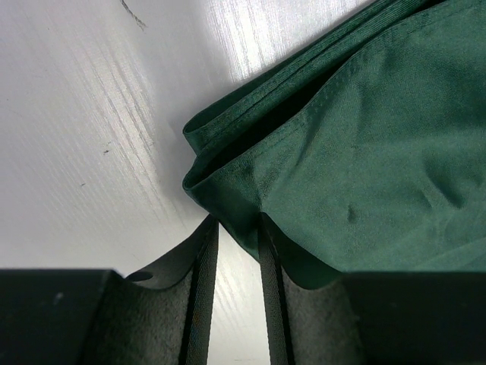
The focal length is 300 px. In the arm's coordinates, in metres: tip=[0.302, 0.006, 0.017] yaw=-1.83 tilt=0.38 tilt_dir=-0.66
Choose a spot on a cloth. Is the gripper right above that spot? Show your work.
Cloth: pixel (355, 142)
Where the gripper would land: (236, 217)
Error right in the image: about 0.059 m
Error up in the image: about 0.035 m
Image right, in the arm's axes = (cos(yaw), sin(yaw)) = (cos(-1.83), sin(-1.83)) = (-0.256, -0.967)
Image up, in the arm's axes = (-sin(yaw), cos(yaw)) = (0.967, -0.256)
Move = error right * image right + error up * image up = 0.059 * (-0.256, -0.967) + 0.035 * (0.967, -0.256) = (0.019, -0.066) m
Goal = tip + move = (0.302, 0.006) + (0.019, -0.066) = (0.321, -0.060) m
Length of the move = sqrt(0.019^2 + (-0.066)^2) = 0.069 m
Lined up (within 0.02 m)? 0.069 >= 0.02, so no
